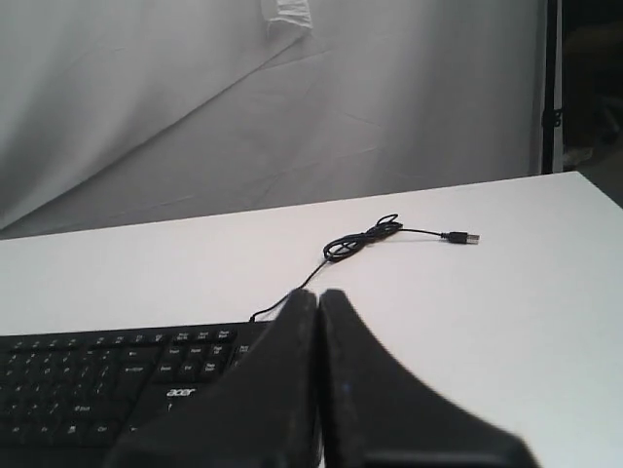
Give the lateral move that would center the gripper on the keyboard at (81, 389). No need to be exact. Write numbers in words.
Eighteen centimetres to the left
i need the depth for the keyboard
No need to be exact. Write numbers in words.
Thirty-nine centimetres
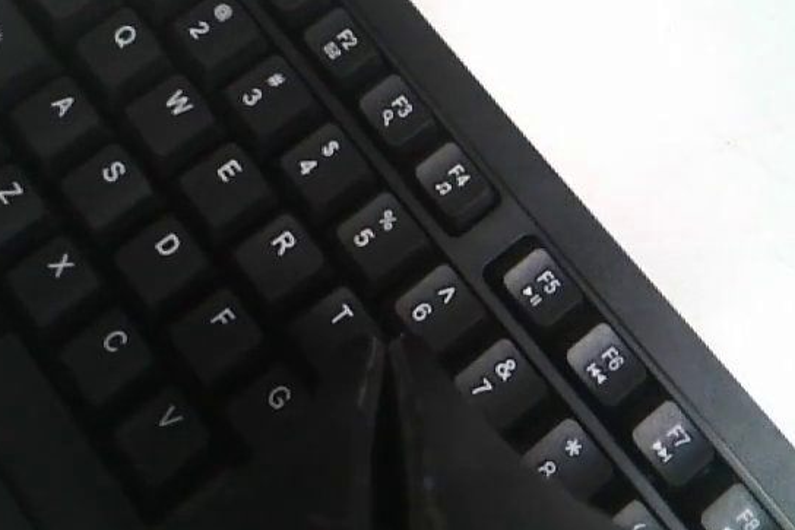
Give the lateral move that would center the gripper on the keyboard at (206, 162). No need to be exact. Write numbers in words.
Four centimetres to the left
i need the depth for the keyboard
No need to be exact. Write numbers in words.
Fifteen centimetres
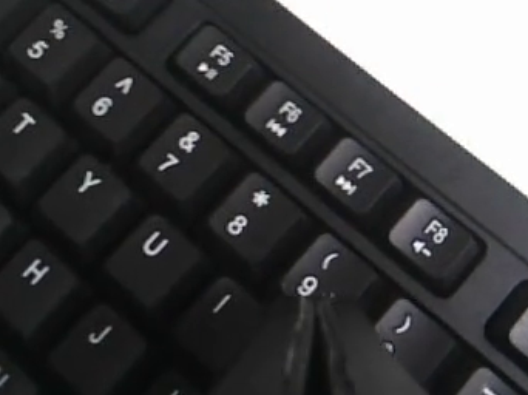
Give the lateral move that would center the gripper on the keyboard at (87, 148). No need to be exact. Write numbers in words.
Five centimetres to the left
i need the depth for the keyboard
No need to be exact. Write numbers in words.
Sixteen centimetres
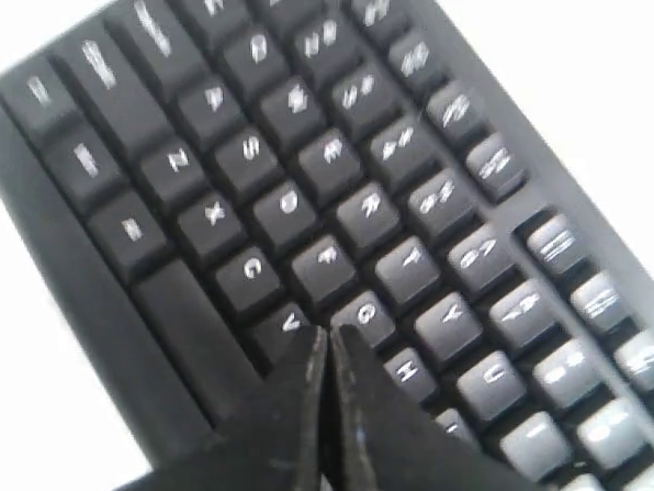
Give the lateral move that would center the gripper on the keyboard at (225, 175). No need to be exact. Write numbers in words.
Three centimetres to the left
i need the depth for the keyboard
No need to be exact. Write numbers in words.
Fifteen centimetres
